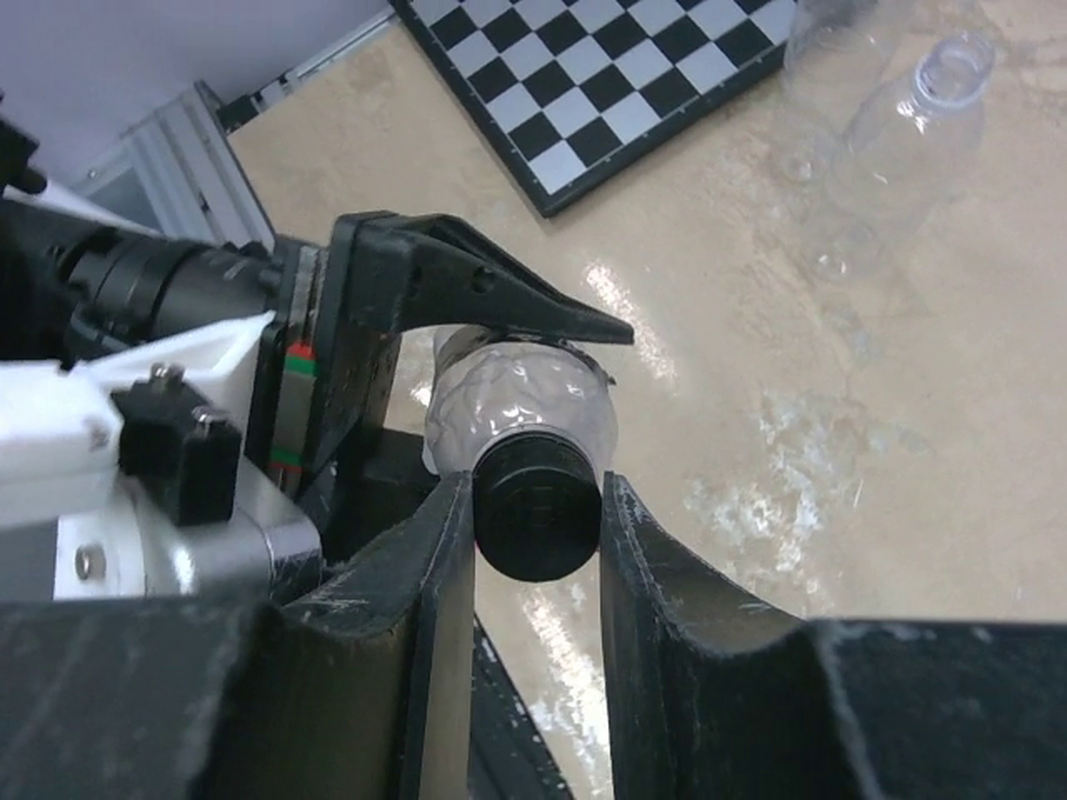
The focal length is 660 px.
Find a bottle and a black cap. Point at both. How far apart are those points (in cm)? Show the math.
Bottle: at (912, 137), depth ≈ 32.6 cm
Black cap: at (536, 482), depth ≈ 13.8 cm
Gap across the image ≈ 24.1 cm
Depth gap = 32.6 - 13.8 = 18.8 cm
Straight-line distance = sqrt(gap across the image^2 + depth gap^2) = sqrt(24.1^2 + 18.8^2) = 30.6 cm
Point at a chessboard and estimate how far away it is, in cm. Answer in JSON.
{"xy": [576, 87], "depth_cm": 53.9}
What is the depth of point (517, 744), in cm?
44.7
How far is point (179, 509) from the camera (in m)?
0.092
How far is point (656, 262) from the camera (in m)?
0.515
